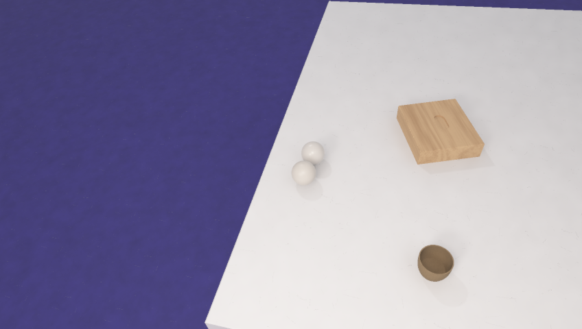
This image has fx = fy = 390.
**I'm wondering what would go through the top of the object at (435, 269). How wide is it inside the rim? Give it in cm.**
4.3

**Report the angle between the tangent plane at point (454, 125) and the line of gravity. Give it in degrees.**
90

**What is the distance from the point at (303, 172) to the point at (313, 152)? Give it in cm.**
5.0

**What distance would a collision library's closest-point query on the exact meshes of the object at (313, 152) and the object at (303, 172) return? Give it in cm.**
0.8

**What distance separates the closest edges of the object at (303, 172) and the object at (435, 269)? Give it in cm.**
20.9

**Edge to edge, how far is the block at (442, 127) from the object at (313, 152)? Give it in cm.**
16.0

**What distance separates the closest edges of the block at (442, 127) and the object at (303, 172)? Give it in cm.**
18.3

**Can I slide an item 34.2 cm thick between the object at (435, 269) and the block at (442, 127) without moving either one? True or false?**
False

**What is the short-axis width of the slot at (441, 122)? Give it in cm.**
1.9

